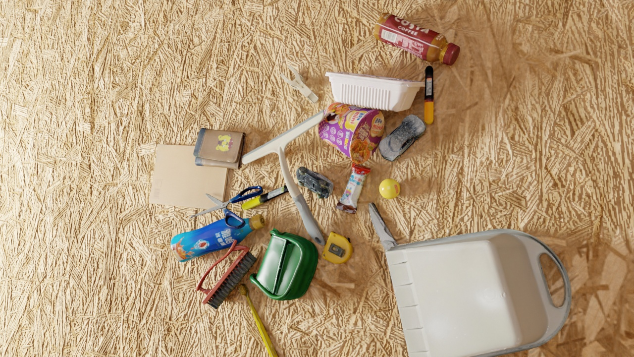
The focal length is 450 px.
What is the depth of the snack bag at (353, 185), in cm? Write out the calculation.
Opposite edges: (361, 165), (345, 211)
Real size across the view ≈ 9.9 cm
Apparent size = sqrt((361 - 345)^2 + (211 - 165)^2) = 49 px
Distance = focal length * real size / apparent size = 450 * 9.9 / 49 = 90.9 cm
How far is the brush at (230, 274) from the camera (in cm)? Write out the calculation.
Opposite edges: (248, 247), (202, 302)
Real size across the view ≈ 15.1 cm
Apparent size = sqrt((248 - 202)^2 + (302 - 247)^2) = 72 px
Distance = focal length * real size / apparent size = 450 * 15.1 / 72 = 94.4 cm
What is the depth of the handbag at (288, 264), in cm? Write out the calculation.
Opposite edges: (300, 236), (271, 298)
Real size across the view ≈ 13.9 cm
Apparent size = sqrt((300 - 271)^2 + (298 - 236)^2) = 68 px
Distance = focal length * real size / apparent size = 450 * 13.9 / 68 = 92.0 cm
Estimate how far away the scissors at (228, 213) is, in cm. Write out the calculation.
Opposite edges: (190, 217), (262, 188)
Real size across the view ≈ 16.8 cm
Apparent size = sqrt((262 - 190)^2 + (217 - 188)^2) = 78 px
Distance = focal length * real size / apparent size = 450 * 16.8 / 78 = 96.9 cm
